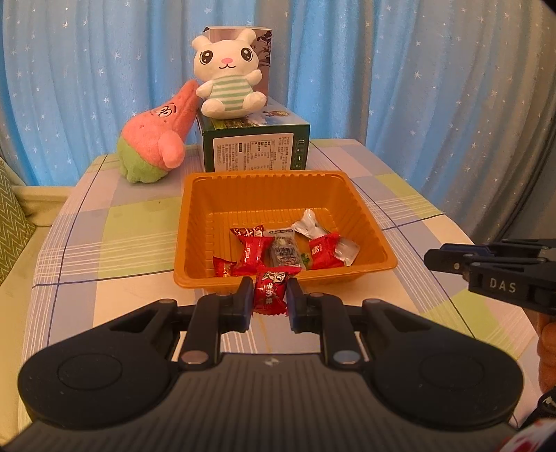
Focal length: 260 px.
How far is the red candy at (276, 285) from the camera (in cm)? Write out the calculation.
Actual size: about 2.9 cm
Endpoints: (274, 314), (279, 266)
Apparent size = sqrt((279 - 274)^2 + (314 - 266)^2) = 48 px
Distance = focal length * actual size / apparent size = 260 * 2.9 / 48 = 15.7 cm
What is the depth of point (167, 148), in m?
0.44
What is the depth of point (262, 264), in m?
0.34
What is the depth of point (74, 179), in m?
0.90
